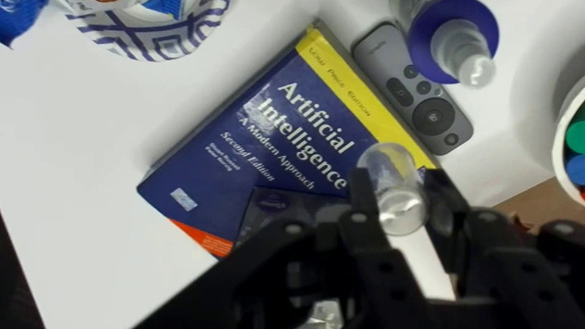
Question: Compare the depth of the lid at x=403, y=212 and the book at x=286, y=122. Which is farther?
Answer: That would be the book.

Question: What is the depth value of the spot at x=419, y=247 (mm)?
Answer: Roughly 505 mm.

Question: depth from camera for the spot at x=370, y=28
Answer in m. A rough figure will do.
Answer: It's 0.38 m away.

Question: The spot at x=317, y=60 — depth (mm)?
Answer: Looks like 357 mm.

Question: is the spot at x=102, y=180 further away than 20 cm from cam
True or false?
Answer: true

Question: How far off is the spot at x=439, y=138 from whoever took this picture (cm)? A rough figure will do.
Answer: Close to 42 cm.

